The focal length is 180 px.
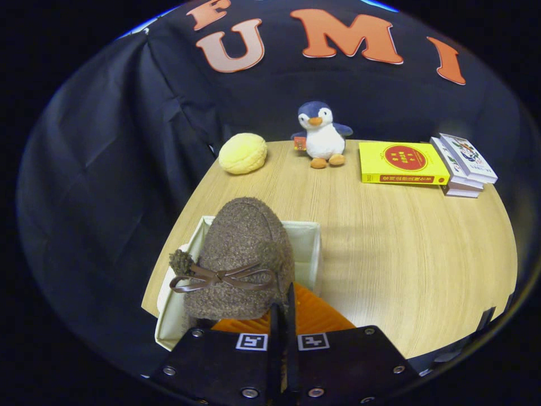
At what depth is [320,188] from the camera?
50.5 centimetres

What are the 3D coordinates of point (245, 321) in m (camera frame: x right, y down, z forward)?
(-0.016, 0.080, 0.088)

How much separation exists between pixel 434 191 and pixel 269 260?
54.7 centimetres

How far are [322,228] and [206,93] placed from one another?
931 millimetres

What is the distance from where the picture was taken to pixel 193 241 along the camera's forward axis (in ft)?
0.88

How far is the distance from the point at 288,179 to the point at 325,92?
17.38 inches

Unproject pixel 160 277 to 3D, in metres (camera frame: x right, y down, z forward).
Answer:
(-0.309, 0.231, 0.409)

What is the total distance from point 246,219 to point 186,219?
465 mm

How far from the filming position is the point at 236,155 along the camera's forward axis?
56.3cm

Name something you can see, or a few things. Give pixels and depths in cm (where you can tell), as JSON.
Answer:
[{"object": "yellow bun-shaped toy", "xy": [242, 153], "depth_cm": 56.1}, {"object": "yellow book", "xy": [402, 162], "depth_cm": 42.5}, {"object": "round wooden table", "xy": [395, 253], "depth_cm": 31.7}, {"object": "brown fuzzy shoe", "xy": [241, 256], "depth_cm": 13.0}, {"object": "open white storage box", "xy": [310, 243]}, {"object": "plush penguin", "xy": [320, 135], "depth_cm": 51.2}]

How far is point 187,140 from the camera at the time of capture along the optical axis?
944 millimetres

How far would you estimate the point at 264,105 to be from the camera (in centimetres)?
74.7

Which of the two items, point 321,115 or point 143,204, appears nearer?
point 321,115

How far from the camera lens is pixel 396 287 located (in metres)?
0.27

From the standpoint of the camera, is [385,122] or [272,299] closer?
[272,299]

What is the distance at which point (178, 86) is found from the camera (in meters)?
0.71

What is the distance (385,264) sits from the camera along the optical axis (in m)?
0.31

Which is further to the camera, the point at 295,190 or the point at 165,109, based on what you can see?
the point at 165,109
